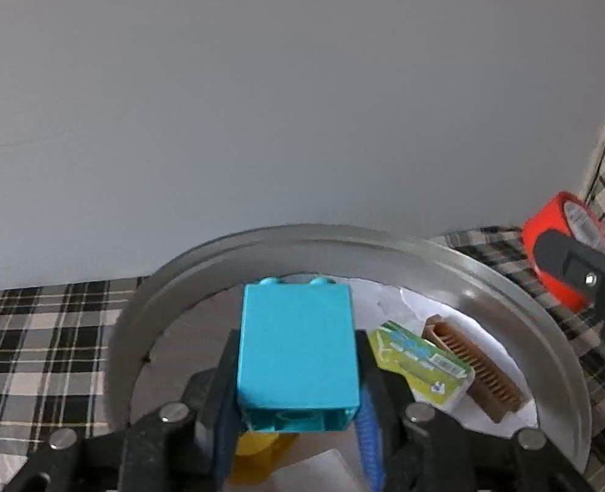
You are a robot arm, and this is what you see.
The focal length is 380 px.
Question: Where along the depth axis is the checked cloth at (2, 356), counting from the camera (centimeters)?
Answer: 20.8

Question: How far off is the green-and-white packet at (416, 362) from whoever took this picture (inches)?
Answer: 8.5

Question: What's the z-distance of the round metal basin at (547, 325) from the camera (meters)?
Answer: 0.201

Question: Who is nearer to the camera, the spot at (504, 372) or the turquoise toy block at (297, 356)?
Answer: turquoise toy block at (297, 356)

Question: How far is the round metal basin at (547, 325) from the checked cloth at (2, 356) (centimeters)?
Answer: 38.7

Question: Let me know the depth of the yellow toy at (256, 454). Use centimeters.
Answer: 15.1

